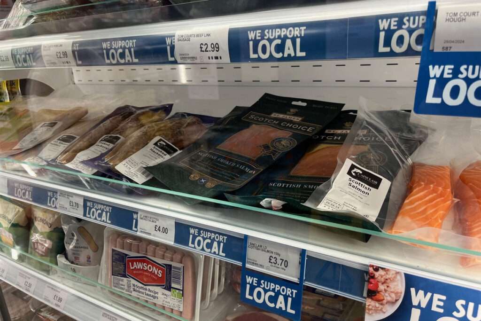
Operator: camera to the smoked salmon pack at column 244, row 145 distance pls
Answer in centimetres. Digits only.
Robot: 72.0
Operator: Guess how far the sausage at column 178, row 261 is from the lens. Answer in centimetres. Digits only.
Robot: 77.6
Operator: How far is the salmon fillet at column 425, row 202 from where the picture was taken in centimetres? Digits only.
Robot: 56.7
